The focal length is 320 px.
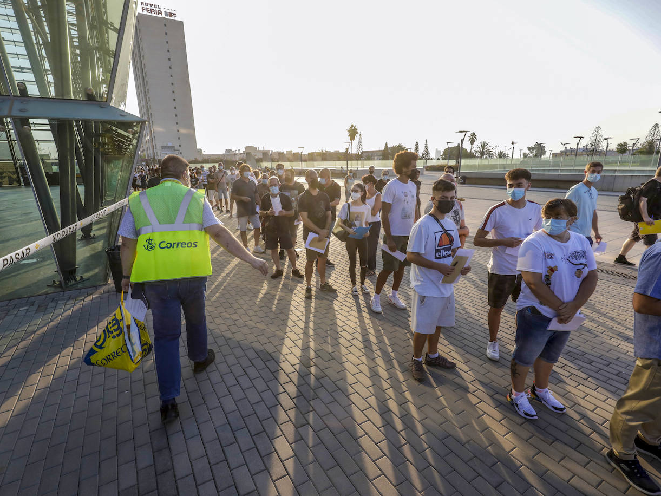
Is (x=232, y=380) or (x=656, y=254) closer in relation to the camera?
(x=656, y=254)

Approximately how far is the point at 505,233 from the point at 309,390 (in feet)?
8.99

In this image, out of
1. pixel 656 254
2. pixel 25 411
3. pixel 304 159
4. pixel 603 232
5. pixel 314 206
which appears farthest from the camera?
pixel 304 159

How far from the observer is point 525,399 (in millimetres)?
2950

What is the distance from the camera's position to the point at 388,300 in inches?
216

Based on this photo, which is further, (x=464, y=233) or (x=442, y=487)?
(x=464, y=233)

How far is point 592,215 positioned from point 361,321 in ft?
13.0

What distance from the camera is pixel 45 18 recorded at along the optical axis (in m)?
5.43

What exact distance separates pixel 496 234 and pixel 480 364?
150 cm

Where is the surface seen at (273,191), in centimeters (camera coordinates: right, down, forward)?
(-111, -110, 618)

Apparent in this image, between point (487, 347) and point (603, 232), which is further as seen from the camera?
point (603, 232)

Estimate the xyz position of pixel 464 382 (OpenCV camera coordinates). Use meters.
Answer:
(1.42, 1.42, 3.41)

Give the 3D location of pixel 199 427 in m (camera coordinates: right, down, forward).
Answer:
(-1.17, 1.59, 2.83)

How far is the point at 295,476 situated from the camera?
2373 mm

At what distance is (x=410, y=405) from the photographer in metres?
3.07

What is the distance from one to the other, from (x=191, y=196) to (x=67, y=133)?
194 inches

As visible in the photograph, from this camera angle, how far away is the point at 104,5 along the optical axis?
6.45m

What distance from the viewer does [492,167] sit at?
34.4m

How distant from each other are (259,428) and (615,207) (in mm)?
18694

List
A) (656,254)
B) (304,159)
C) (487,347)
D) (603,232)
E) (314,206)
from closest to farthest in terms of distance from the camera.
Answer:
(656,254)
(487,347)
(314,206)
(603,232)
(304,159)

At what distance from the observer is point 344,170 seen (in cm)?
4502

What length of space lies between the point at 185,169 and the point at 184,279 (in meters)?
1.04

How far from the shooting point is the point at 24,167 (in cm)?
530
